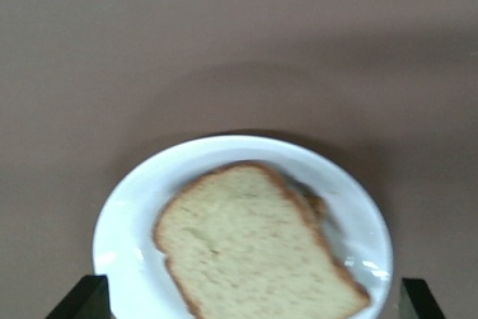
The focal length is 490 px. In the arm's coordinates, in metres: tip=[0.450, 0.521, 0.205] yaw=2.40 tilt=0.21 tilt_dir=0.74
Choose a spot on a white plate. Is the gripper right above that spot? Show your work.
White plate: at (145, 300)
Going straight down, the gripper lands at: (278, 101)
Error right in the image ≈ -0.111 m
Error up in the image ≈ -0.163 m
Image right, in the arm's axes = (cos(yaw), sin(yaw)) = (cos(2.40), sin(2.40)) = (-0.737, 0.675)
Image up, in the arm's axes = (-sin(yaw), cos(yaw)) = (-0.675, -0.737)
Move = error right × image right + error up × image up = -0.111 × (-0.737, 0.675) + (-0.163) × (-0.675, -0.737) = (0.192, 0.045) m
New position = tip + move = (0.450, 0.521) + (0.192, 0.045) = (0.642, 0.566) m
Length of the move = √(0.192² + 0.045²) = 0.197 m
Lined up (within 0.02 m)? 0.197 ≥ 0.02, so no
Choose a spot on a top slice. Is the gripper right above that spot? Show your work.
Top slice: at (258, 277)
Going straight down, the gripper lands at: (278, 101)
Error right in the image ≈ -0.014 m
Error up in the image ≈ -0.108 m
Image right, in the arm's axes = (cos(yaw), sin(yaw)) = (cos(2.40), sin(2.40)) = (-0.737, 0.675)
Image up, in the arm's axes = (-sin(yaw), cos(yaw)) = (-0.675, -0.737)
Move = error right × image right + error up × image up = -0.014 × (-0.737, 0.675) + (-0.108) × (-0.675, -0.737) = (0.083, 0.070) m
New position = tip + move = (0.450, 0.521) + (0.083, 0.070) = (0.533, 0.591) m
Length of the move = √(0.083² + 0.070²) = 0.109 m
Lined up (within 0.02 m)? 0.109 ≥ 0.02, so no
